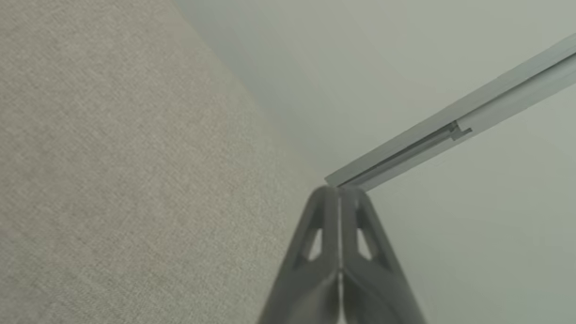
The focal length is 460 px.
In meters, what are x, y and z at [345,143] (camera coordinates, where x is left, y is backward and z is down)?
(-0.094, -0.752, -0.031)

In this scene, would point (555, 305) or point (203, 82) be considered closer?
point (203, 82)

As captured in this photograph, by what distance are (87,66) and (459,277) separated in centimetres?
79.5

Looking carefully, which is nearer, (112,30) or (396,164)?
(112,30)

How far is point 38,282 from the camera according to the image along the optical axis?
0.186 meters

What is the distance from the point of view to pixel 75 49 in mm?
262

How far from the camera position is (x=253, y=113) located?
399mm

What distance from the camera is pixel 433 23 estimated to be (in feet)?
2.038

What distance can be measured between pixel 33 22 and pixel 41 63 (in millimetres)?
27

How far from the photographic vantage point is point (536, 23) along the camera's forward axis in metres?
0.598

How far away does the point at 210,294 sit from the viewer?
25.0 centimetres

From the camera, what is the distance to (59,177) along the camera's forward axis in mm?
214

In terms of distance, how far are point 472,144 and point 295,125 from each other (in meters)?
0.287

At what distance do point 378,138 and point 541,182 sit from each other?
28.6 cm

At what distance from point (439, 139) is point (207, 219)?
0.538m

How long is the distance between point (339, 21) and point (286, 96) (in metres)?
0.146

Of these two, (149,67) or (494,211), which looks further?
(494,211)

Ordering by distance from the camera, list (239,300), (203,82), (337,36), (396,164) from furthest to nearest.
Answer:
1. (396,164)
2. (337,36)
3. (203,82)
4. (239,300)

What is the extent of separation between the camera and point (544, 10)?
0.587 m

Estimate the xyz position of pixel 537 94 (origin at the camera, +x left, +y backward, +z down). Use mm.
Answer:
(-380, -657, -102)

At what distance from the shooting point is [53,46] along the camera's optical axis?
0.250m

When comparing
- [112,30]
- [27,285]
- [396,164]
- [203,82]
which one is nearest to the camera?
[27,285]

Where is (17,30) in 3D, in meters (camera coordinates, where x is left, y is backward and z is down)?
(0.133, -0.237, -0.065)
